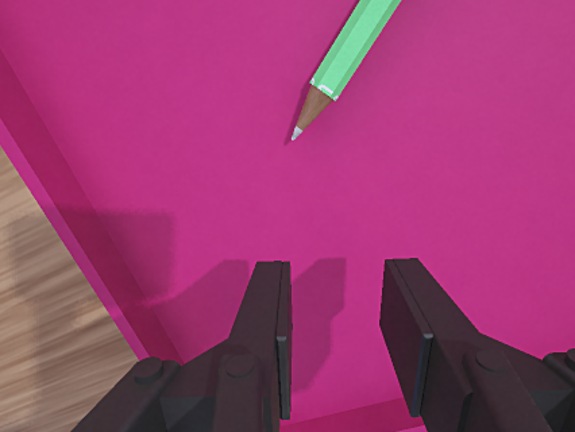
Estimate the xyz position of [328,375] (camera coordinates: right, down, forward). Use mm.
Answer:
(19, 71, 147)

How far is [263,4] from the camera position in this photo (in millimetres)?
101

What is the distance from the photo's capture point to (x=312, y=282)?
0.13m

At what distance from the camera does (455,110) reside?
10.9 cm

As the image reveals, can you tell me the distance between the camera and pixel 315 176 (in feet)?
0.39

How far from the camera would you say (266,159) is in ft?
0.38

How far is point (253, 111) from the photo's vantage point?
11.1 cm

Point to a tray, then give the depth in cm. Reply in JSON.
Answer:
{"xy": [436, 149], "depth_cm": 11.3}

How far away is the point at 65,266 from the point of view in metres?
0.14

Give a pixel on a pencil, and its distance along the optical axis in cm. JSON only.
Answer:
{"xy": [375, 7], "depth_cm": 9.3}

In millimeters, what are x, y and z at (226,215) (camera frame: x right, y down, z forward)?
(-22, 0, 124)

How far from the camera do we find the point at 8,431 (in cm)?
16.9
